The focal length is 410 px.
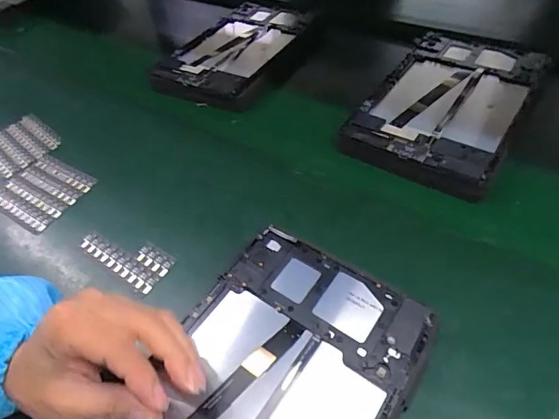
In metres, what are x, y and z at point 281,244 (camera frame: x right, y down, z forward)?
(0.001, 0.029, 0.334)

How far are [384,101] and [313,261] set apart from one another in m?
0.228

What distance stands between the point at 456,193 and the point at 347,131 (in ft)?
0.398

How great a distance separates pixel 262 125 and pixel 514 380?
0.343 meters

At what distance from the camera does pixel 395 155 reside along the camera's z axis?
0.395 meters

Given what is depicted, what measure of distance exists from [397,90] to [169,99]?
287 millimetres

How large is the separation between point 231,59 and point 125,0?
1.690 feet

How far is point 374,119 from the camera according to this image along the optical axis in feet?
1.412

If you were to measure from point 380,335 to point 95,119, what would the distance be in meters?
0.487

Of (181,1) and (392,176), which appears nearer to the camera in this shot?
(392,176)

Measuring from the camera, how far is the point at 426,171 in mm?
383

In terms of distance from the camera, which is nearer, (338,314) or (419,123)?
(338,314)

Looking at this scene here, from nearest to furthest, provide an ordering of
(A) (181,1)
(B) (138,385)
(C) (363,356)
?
1. (B) (138,385)
2. (C) (363,356)
3. (A) (181,1)

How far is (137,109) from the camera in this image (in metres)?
0.546

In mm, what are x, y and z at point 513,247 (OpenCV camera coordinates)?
(192, 31, 341)

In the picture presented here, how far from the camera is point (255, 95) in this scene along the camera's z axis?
0.494m

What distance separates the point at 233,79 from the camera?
1.664 ft

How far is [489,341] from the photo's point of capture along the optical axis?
28.6cm

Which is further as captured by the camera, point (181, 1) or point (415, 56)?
point (181, 1)

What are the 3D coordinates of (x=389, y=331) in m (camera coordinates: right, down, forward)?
(0.074, 0.083, 0.280)

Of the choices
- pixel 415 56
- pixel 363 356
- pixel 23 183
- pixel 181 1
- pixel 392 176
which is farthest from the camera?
pixel 181 1

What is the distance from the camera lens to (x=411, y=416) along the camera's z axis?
0.267 meters

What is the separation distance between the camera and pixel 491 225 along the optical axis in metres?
0.356
